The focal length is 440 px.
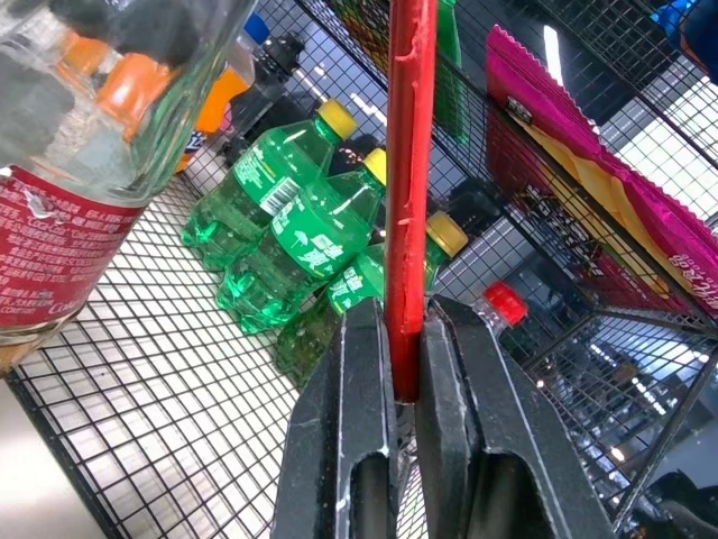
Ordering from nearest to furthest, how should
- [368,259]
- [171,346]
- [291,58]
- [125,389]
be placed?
1. [125,389]
2. [171,346]
3. [368,259]
4. [291,58]

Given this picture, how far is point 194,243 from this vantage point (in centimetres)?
34.1

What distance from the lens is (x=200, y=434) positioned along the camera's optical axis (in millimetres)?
209

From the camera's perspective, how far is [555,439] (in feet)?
0.20

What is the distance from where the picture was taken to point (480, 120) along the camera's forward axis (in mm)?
243

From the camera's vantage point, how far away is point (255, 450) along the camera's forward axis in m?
0.23

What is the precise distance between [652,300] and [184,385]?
24.2 centimetres

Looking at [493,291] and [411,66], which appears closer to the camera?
[411,66]

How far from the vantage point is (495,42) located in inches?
6.52

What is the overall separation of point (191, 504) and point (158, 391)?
2.19 inches

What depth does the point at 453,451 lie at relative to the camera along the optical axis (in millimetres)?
60

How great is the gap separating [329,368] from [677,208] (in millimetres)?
148

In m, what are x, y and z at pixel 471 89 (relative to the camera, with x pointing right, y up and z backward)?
(0.053, 0.083, -0.203)

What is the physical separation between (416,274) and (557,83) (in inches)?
4.81

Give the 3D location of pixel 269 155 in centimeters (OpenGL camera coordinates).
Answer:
(-6.2, 8.2, -31.8)

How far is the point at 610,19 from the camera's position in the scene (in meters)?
0.35

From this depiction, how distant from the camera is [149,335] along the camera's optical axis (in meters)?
0.23

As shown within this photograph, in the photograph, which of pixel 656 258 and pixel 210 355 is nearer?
pixel 656 258

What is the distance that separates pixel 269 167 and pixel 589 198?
0.695 feet

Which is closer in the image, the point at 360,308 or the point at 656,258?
the point at 360,308

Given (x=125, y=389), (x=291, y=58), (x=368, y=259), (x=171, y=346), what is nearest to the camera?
(x=125, y=389)

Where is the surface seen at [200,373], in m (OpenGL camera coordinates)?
(-0.086, -0.057, -0.241)
